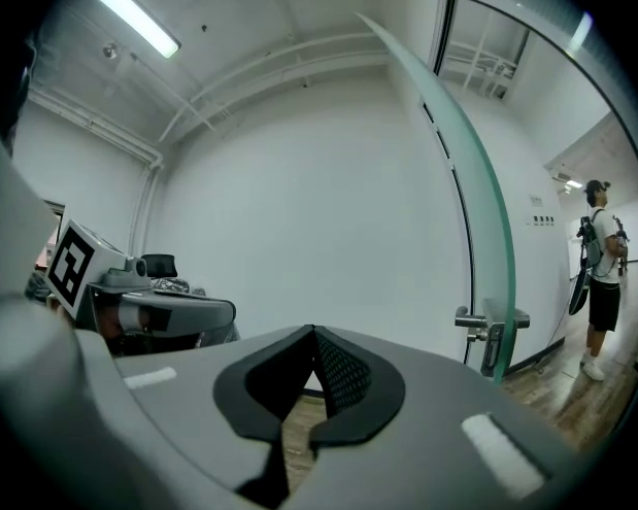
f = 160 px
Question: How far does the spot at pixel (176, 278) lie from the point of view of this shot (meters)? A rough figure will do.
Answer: About 0.81 meters.

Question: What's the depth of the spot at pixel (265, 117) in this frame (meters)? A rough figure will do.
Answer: About 1.37 meters.

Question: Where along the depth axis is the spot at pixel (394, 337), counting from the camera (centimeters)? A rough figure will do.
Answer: About 90 centimeters.

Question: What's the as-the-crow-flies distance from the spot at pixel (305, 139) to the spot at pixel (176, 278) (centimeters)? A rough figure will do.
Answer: About 151 centimeters.

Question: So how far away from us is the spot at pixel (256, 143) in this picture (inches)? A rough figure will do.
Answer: About 53 inches.

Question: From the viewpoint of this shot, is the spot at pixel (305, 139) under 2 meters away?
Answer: Yes.

